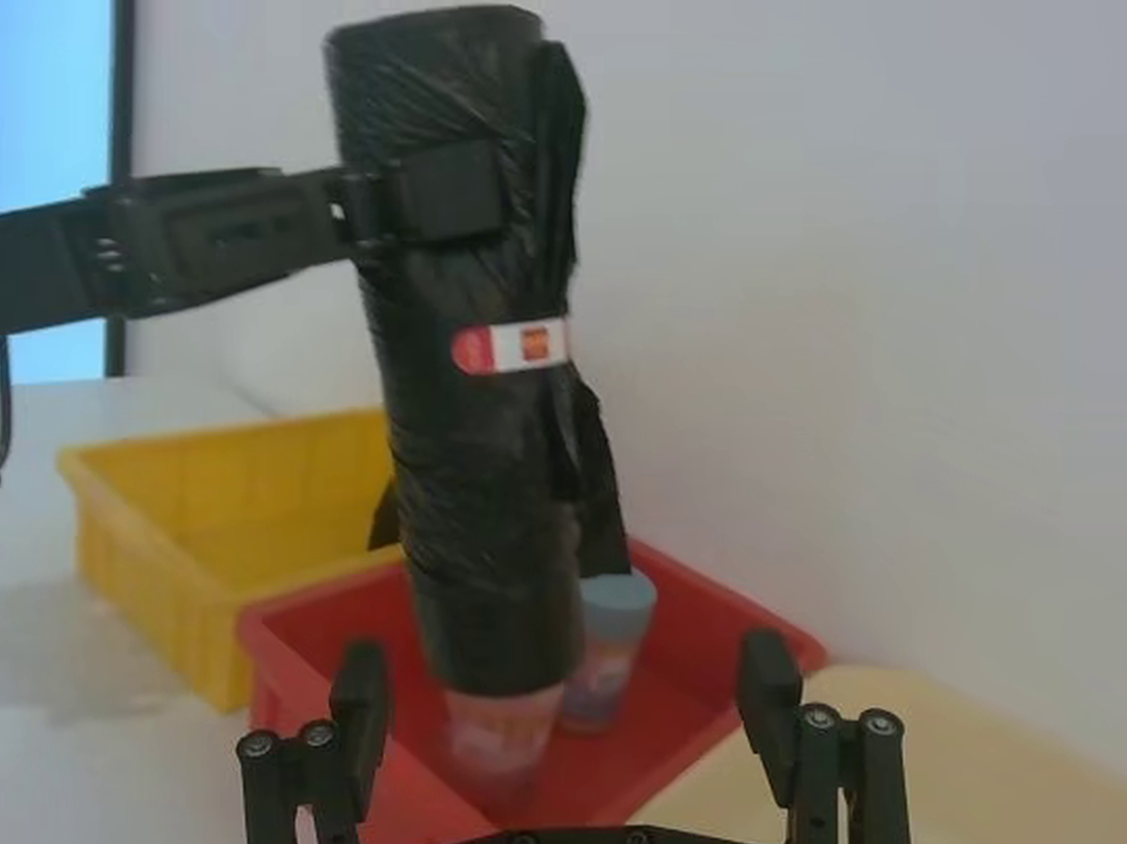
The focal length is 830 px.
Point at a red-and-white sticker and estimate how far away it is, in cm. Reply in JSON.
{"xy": [512, 348], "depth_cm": 18.1}
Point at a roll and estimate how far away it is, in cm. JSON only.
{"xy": [476, 419], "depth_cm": 18.5}
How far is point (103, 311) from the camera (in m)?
0.179
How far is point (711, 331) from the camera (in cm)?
44.7
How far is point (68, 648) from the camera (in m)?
0.400
